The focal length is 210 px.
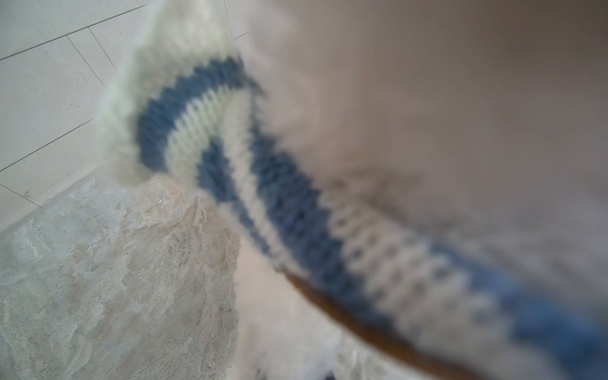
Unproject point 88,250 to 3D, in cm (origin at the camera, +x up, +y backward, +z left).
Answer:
(-7.8, -36.9, 35.6)

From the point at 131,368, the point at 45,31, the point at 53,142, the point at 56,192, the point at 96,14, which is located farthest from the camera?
the point at 56,192

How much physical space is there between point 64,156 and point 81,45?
204 millimetres

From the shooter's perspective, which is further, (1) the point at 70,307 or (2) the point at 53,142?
(2) the point at 53,142

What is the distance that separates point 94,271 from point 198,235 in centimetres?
17.1

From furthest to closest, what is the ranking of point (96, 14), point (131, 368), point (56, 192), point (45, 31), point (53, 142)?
point (56, 192)
point (53, 142)
point (96, 14)
point (45, 31)
point (131, 368)

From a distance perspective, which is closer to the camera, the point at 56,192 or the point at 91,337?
the point at 91,337

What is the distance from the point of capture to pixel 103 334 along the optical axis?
302 mm

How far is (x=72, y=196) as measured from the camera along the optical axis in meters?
0.429

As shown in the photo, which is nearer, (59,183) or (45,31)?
(45,31)

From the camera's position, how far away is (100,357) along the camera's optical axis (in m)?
0.288

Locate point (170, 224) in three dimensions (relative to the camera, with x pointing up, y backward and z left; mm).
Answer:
(-37, -391, 226)

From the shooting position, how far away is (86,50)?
0.391m

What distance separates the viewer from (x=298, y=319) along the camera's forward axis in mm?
77

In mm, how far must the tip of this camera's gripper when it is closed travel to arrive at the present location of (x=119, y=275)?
382

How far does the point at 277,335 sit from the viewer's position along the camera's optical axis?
76 millimetres

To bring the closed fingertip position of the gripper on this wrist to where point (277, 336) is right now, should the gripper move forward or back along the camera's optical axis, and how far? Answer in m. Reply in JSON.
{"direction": "back", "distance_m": 0.018}

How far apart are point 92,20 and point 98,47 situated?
3.8 centimetres

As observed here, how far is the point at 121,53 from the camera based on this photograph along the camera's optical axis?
0.432 meters

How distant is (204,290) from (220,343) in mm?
75

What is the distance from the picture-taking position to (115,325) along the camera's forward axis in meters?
0.308

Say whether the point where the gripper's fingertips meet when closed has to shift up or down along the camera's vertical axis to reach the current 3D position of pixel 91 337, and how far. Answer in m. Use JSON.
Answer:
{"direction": "down", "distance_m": 0.129}

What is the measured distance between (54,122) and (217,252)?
1.290 ft

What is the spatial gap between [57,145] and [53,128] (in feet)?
0.108

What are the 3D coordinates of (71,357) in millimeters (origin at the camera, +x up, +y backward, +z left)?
(-199, -289, 305)

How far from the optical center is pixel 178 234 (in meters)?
0.379

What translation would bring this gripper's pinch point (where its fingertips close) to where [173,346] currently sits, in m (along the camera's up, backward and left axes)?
(-0.135, -0.199, 0.165)
